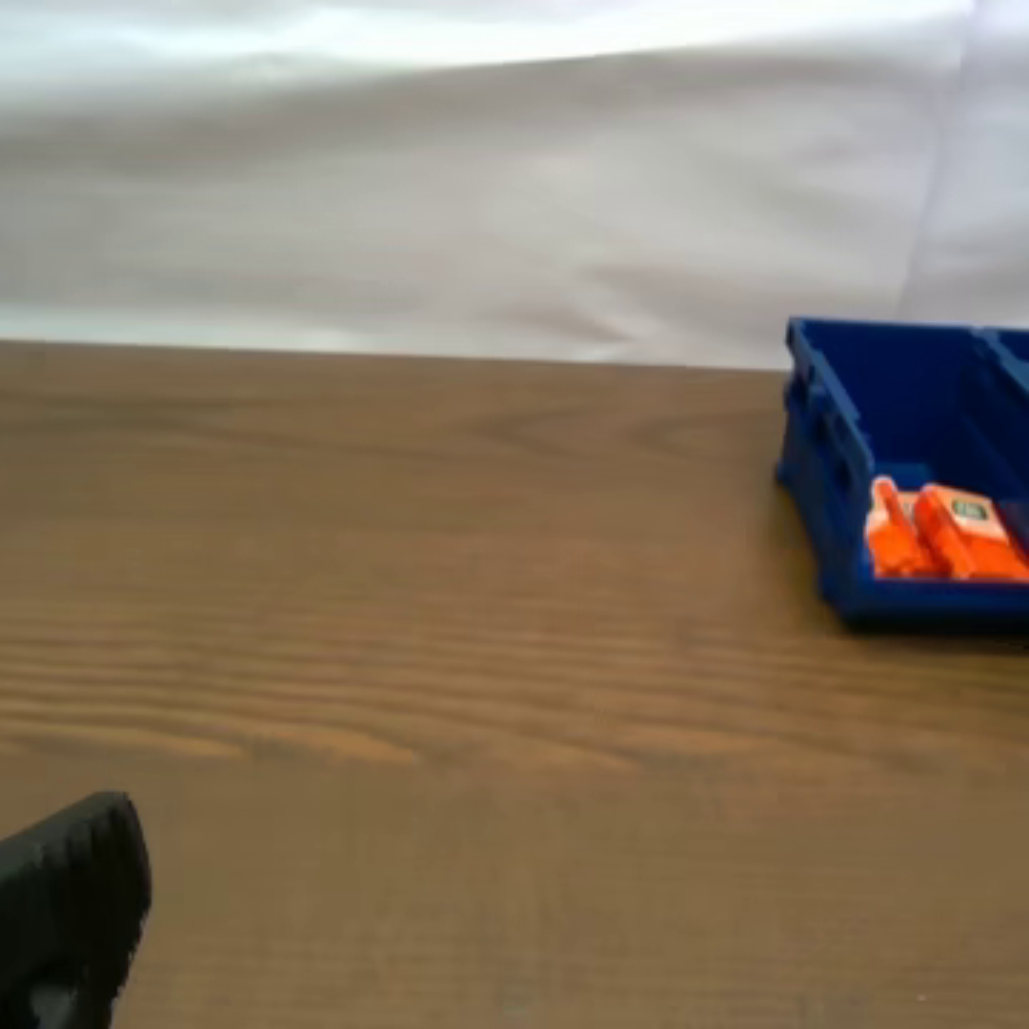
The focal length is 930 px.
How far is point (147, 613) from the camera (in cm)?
37.6
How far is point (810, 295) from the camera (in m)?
0.562
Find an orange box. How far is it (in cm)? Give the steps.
Location: (967, 538)
Opposite edges: (932, 484), (995, 579)
Span in pixels = sqrt((995 - 932)**2 + (579 - 484)**2) = 114 px
True span ~ 4.8 cm
Depth = focal length * true span / span in pixels = 930 * 4.8 / 114 = 39.2 cm
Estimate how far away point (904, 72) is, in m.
0.494
